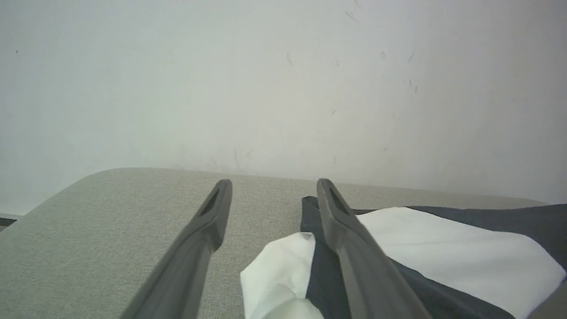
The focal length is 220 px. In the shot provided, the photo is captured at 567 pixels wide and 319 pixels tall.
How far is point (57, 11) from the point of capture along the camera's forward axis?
0.434 metres

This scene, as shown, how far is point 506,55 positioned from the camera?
46.1cm

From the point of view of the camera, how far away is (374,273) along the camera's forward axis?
0.060 meters

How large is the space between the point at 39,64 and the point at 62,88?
0.228ft

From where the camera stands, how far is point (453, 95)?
505 mm

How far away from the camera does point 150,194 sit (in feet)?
1.177

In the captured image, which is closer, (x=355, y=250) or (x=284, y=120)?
(x=355, y=250)

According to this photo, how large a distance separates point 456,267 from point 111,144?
75.0 cm

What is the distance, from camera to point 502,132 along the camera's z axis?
0.544 m

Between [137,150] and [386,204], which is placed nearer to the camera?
[386,204]

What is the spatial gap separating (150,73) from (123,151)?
9.29 inches

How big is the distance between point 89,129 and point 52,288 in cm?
48.9

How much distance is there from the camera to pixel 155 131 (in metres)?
0.557

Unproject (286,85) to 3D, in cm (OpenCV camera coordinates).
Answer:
(1.2, -16.0, 50.2)

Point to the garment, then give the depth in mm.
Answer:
[443,247], 265 mm

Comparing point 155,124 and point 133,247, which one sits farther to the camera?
point 155,124

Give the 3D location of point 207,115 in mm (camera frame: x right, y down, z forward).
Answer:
(-181, -97, 537)

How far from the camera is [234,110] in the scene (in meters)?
0.530
